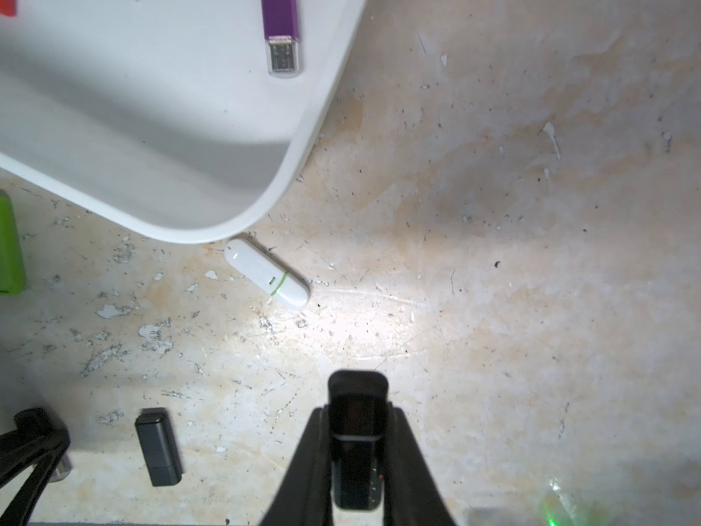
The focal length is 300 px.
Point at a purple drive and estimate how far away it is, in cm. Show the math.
Position in the image: (284, 26)
Edges: (265, 38), (298, 36)
Span in the image = sqrt((298 - 265)**2 + (38 - 36)**2) = 33 px
True span ~ 1.7 cm
Distance from the camera = focal length * true span / span in the image = 300 * 1.7 / 33 = 15.5 cm
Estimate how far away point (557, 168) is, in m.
0.17
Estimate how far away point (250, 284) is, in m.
0.19
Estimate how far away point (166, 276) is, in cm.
19.1
